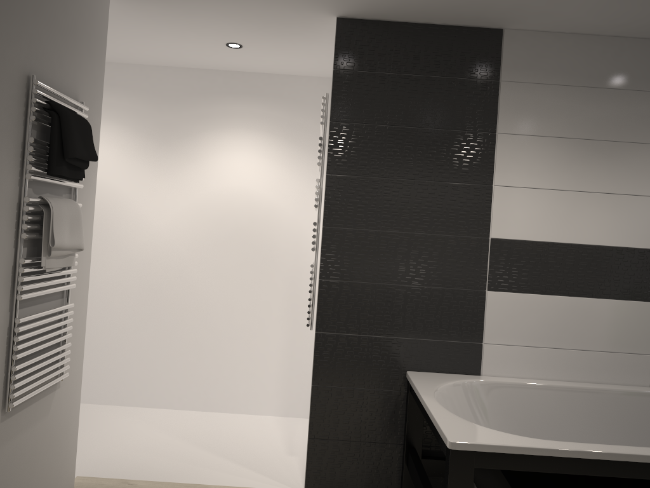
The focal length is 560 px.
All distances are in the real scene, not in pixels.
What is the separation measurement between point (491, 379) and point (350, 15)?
80.4 inches

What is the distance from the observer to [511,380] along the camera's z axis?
115 inches

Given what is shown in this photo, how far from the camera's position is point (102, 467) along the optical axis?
10.2 ft

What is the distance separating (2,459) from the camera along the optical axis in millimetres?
2166

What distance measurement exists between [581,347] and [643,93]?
140 cm

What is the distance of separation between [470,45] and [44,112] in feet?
6.91

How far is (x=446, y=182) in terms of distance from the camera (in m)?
2.99

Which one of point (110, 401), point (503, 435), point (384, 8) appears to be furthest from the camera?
point (110, 401)

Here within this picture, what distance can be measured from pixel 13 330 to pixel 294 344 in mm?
2291

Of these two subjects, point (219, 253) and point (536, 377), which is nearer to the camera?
point (536, 377)

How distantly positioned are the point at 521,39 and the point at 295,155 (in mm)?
1798

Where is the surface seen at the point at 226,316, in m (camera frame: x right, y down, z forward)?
(-0.73, 0.67, 4.16)

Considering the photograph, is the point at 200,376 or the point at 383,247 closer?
the point at 383,247

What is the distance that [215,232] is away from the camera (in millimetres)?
4175

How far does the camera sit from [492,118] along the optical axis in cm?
300

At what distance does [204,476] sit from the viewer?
10.1ft

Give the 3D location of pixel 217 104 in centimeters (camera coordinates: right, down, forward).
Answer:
(-80, -90, 419)

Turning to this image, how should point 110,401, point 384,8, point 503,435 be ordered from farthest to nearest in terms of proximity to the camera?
point 110,401
point 384,8
point 503,435

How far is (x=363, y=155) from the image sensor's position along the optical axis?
2.99 meters

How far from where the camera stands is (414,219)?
2989mm

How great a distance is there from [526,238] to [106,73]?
3179mm

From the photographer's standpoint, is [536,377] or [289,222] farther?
[289,222]

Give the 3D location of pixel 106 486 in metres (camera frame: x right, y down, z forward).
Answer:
(-1.12, 1.34, 2.89)
